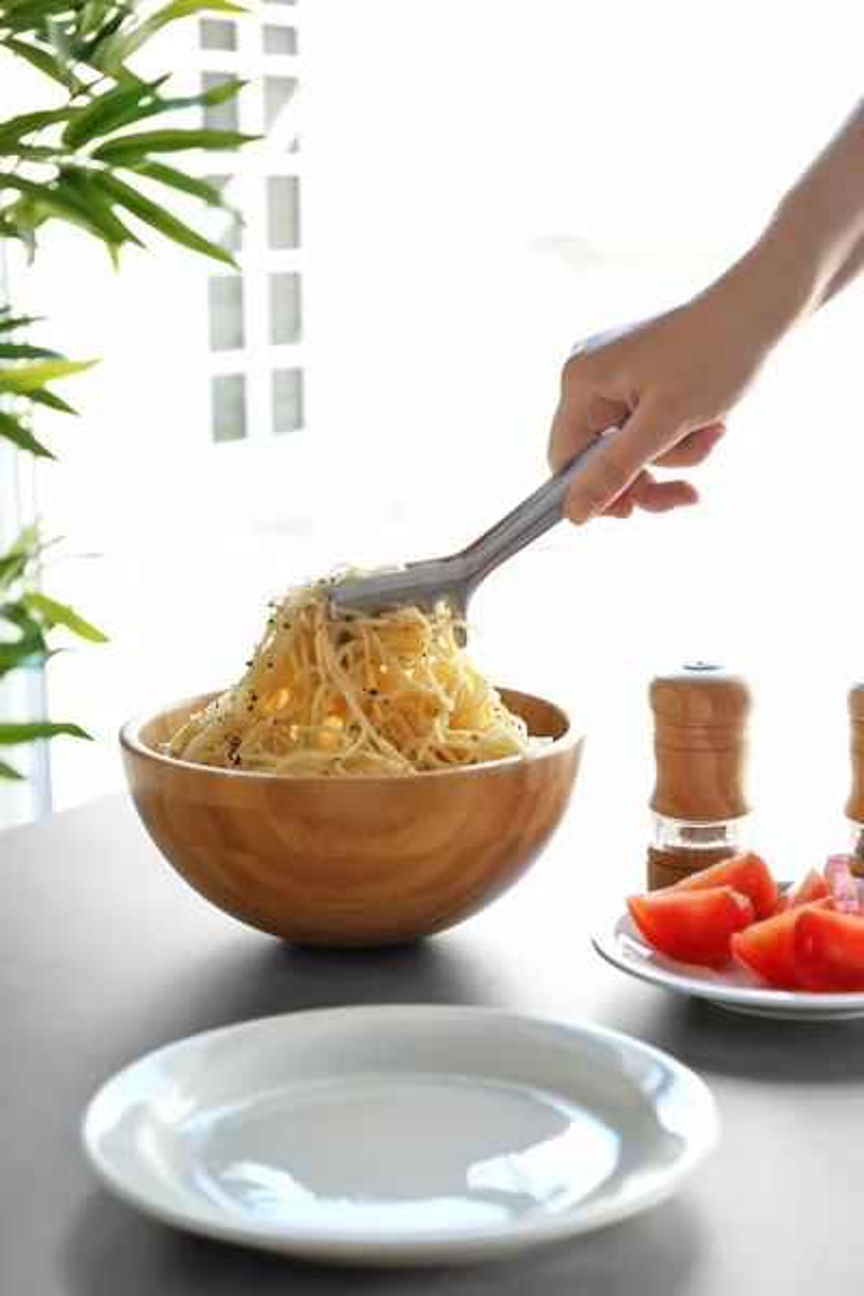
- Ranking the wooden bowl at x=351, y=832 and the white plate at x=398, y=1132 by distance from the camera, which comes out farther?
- the wooden bowl
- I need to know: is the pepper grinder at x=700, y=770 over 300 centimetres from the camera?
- no
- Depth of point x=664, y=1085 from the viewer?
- approximately 127 centimetres
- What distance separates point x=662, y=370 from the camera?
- approximately 170 centimetres
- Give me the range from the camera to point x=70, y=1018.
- approximately 147 centimetres
